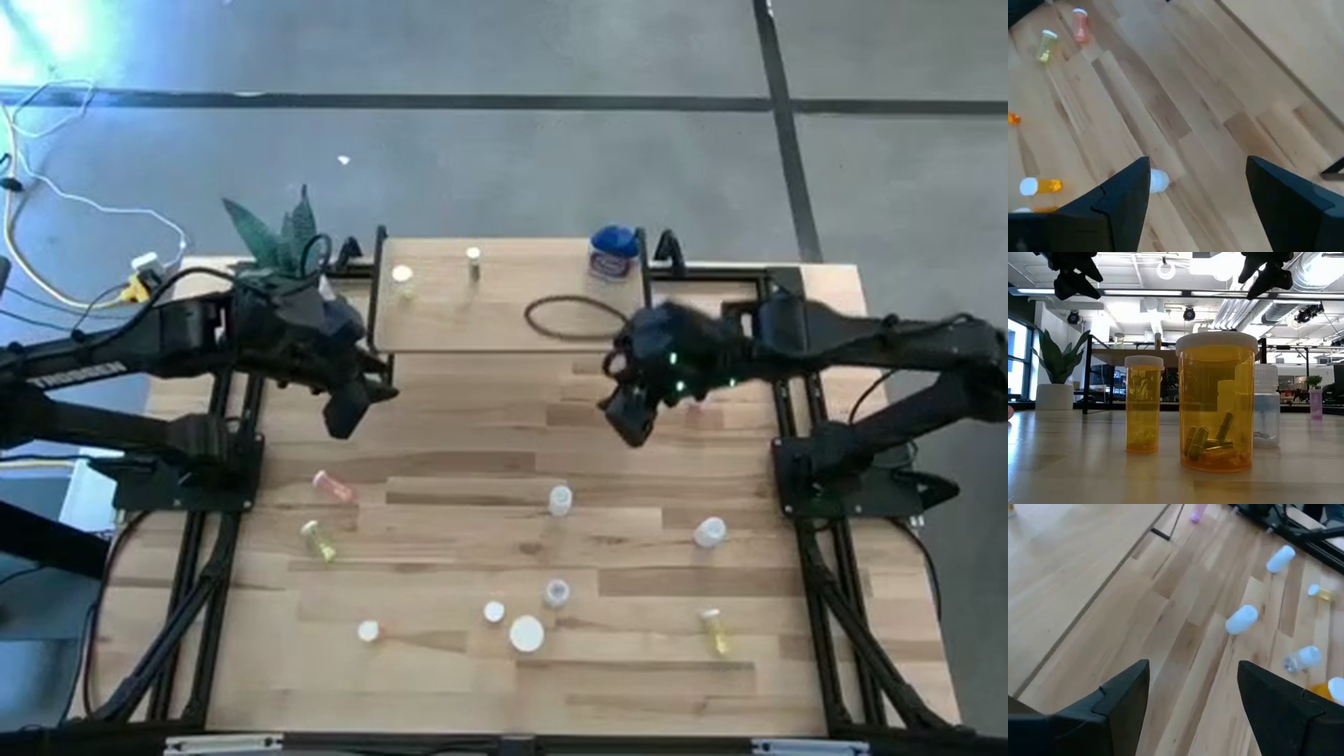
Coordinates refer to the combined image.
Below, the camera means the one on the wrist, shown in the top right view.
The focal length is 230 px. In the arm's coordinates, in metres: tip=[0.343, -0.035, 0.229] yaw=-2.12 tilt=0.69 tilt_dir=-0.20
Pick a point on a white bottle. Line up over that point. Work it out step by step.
White bottle: pixel (1157, 179)
Where the gripper would land: (1230, 183)
Gap right in the image ≈ -0.102 m
Gap up in the image ≈ 0.003 m
Image right, in the arm's axes = (cos(yaw), sin(yaw)) = (cos(-2.12), sin(-2.12)) = (-0.522, -0.853)
Image up, in the arm's axes = (-sin(yaw), cos(yaw)) = (0.853, -0.522)
Move = gap right × image right + gap up × image up = -0.102 × (-0.522, -0.853) + 0.003 × (0.853, -0.522) = (0.056, 0.085) m
New position = tip + move = (0.343, -0.035) + (0.056, 0.085) = (0.399, 0.050) m
Length of the move = √(0.056² + 0.085²) = 0.102 m
Lined up before the move (within 0.02 m)? 0.102 ≥ 0.02, so no
